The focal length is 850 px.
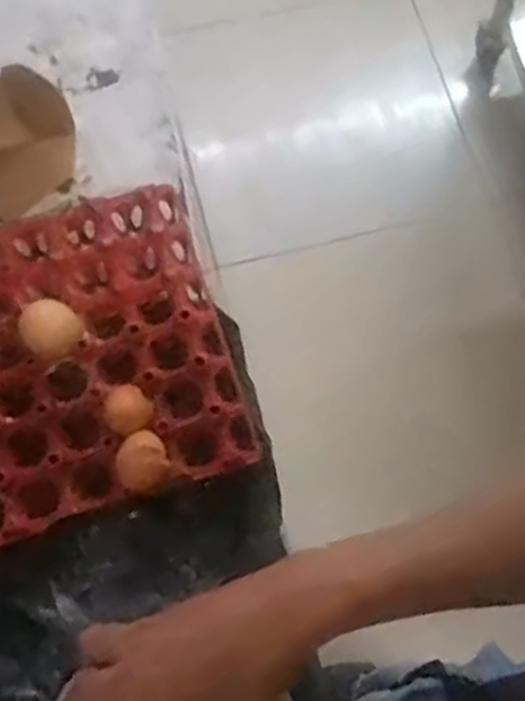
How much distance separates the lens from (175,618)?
487 millimetres

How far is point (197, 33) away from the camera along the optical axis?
185.0 centimetres

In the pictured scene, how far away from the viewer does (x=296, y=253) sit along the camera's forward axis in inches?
78.82

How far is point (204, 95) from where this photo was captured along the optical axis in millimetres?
1885

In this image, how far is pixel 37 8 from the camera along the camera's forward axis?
0.955 meters

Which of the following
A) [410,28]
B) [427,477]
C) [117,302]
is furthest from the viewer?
[427,477]

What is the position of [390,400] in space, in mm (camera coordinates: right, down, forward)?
(312, 121, 2043)

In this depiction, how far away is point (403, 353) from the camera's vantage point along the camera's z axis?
6.603ft

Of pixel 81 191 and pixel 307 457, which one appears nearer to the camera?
pixel 81 191

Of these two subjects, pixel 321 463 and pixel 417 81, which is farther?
pixel 321 463

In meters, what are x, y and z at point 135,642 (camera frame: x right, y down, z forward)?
(-0.073, 0.171, 0.500)

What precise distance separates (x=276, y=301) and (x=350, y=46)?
59.4cm

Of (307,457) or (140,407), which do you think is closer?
(140,407)

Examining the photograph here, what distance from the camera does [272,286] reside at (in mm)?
2021

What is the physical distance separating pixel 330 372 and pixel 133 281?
1279mm

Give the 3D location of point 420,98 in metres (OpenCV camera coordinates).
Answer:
(0.348, -0.552, 1.847)

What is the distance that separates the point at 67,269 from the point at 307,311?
125.1cm

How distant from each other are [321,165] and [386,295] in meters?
0.339

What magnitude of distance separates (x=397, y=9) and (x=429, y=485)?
1080 mm

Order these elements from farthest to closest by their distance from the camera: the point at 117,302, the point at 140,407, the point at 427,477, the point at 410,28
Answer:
the point at 427,477
the point at 410,28
the point at 117,302
the point at 140,407

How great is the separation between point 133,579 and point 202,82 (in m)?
1.385

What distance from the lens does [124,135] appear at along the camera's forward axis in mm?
900

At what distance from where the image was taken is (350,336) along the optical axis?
6.665ft
